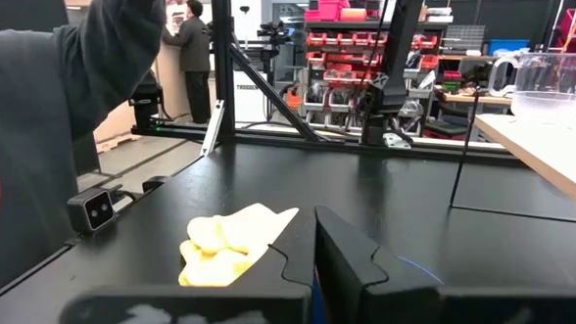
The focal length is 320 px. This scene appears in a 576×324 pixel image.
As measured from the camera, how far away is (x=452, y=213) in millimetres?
490

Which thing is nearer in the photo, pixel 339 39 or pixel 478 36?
pixel 339 39

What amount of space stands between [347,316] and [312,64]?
2.645m

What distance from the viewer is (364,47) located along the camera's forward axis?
2.452 m

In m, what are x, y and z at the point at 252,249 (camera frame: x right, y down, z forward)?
(-0.034, 0.084, 0.304)

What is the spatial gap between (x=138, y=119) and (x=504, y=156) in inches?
37.44

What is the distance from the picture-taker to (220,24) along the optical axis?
73.5cm

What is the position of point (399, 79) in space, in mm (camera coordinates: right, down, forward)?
(236, -175, 679)

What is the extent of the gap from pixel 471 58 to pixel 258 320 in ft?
12.677

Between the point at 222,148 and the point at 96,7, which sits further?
the point at 222,148

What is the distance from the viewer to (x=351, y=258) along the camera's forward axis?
6.8 centimetres

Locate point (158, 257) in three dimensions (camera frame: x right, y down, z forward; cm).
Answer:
(-15.6, 11.5, 37.6)

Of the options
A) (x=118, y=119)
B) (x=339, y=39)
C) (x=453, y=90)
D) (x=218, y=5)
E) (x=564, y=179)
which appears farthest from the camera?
(x=118, y=119)

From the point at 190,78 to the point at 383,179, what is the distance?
316.0 cm

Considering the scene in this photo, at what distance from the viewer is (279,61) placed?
3588 mm

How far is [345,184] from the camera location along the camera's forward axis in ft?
1.925

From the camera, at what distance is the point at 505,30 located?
376.2 cm

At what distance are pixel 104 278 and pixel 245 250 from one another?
166mm

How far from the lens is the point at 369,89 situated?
2.360ft

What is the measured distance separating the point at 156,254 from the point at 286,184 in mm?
265

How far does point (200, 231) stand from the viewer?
0.389 m

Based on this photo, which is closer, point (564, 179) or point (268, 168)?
point (564, 179)

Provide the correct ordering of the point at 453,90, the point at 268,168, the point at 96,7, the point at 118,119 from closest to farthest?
the point at 96,7 < the point at 268,168 < the point at 453,90 < the point at 118,119
